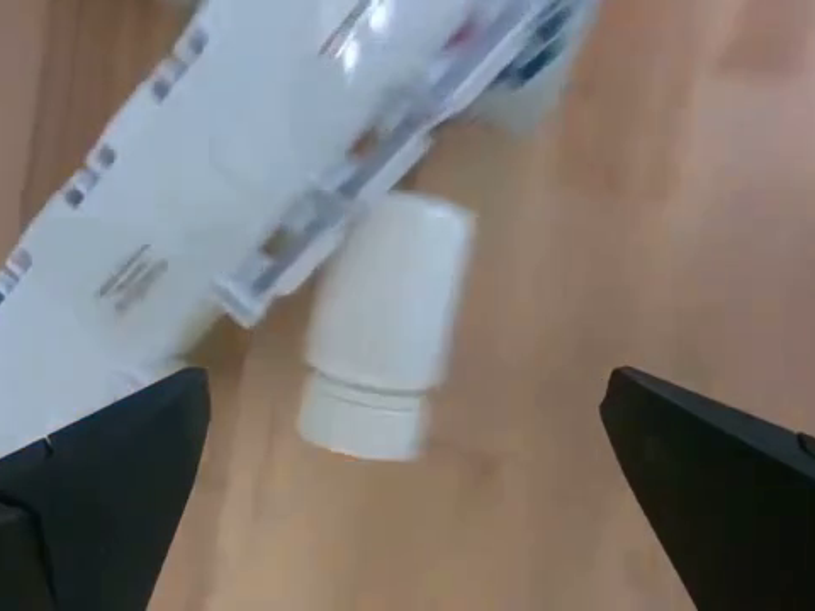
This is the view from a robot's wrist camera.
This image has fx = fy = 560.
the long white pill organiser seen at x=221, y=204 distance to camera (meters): 0.14
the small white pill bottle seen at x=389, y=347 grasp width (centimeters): 4
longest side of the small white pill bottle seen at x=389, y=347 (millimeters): 82
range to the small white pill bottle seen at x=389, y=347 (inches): 7
